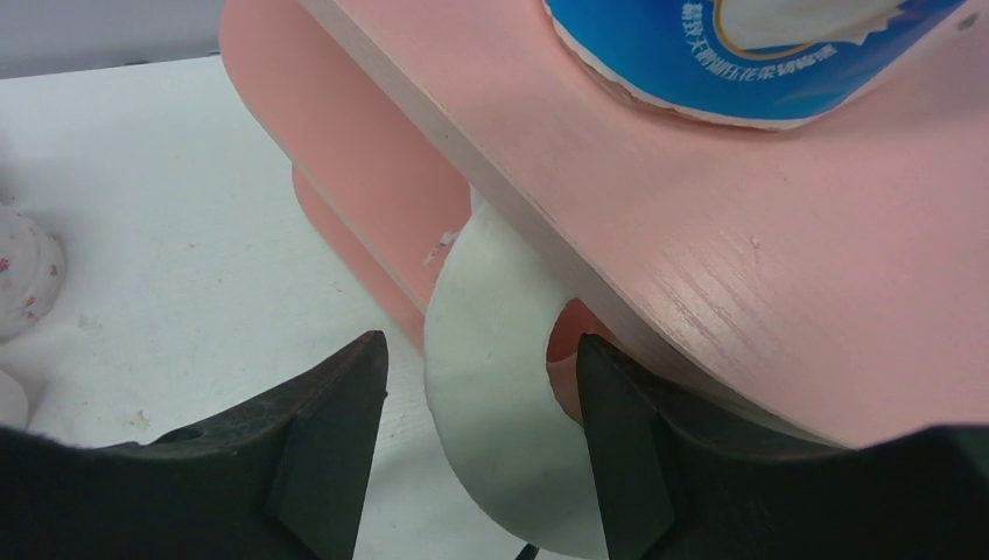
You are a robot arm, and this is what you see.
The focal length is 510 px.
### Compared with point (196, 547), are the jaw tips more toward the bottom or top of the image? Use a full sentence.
The jaw tips are closer to the top edge than point (196, 547).

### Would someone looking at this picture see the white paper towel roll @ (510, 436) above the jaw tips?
No.

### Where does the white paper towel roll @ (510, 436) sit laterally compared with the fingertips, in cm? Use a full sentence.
To line the gripper up with the white paper towel roll @ (510, 436), it needs to move 0.8 cm right.

